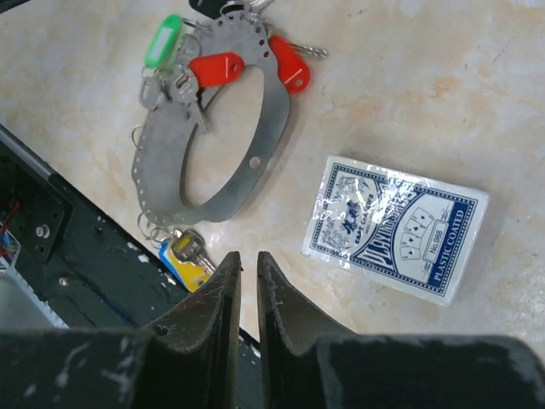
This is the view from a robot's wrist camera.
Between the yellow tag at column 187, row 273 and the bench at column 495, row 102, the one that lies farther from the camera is the yellow tag.
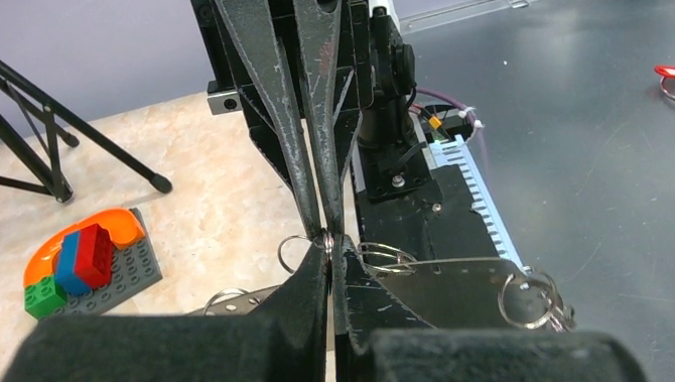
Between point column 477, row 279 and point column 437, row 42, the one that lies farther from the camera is point column 437, row 42.
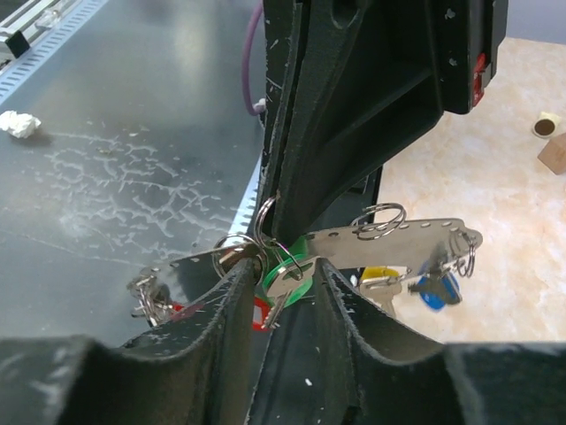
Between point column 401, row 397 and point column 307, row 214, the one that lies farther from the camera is point column 307, row 214.
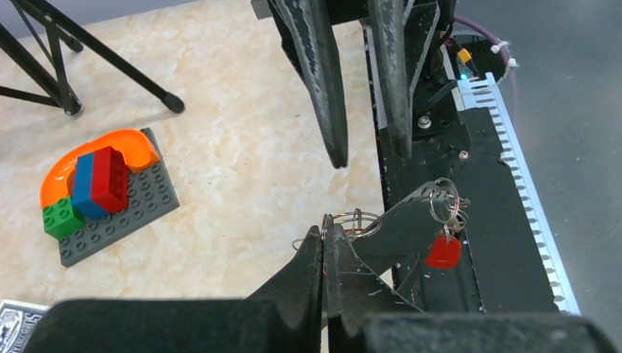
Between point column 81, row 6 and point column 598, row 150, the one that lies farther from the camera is point column 81, row 6.
